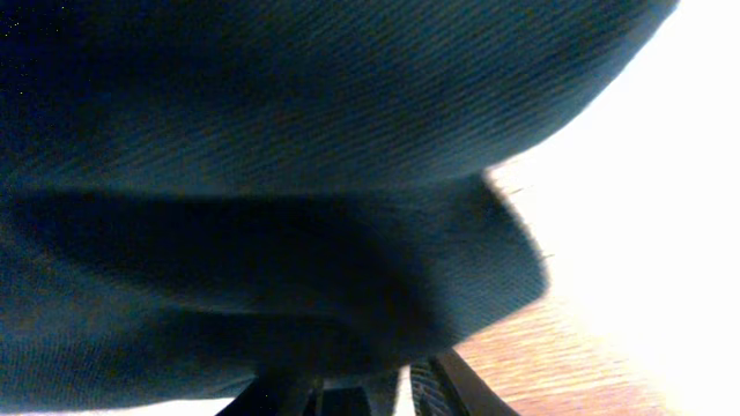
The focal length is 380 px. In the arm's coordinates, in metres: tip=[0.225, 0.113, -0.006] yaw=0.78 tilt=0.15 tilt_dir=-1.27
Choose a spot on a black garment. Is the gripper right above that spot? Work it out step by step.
Black garment: at (258, 227)
Spot straight below the gripper: (365, 344)
Gap right in the image ≈ -0.023 m
Gap up in the image ≈ 0.035 m
Image right, in the arm's axes = (cos(yaw), sin(yaw)) = (cos(0.78), sin(0.78)) = (0.711, 0.703)
Image up, in the arm's axes = (-sin(yaw), cos(yaw)) = (-0.703, 0.711)
Move = gap right · image right + gap up · image up = -0.023 · (0.711, 0.703) + 0.035 · (-0.703, 0.711) = (-0.041, 0.009) m
Target = tip + move = (0.225, 0.113) + (-0.041, 0.009) = (0.184, 0.122) m
Distance to move = √((-0.041)² + 0.009²) = 0.042 m
Lined up (within 0.02 m)? 0.042 ≥ 0.02, so no
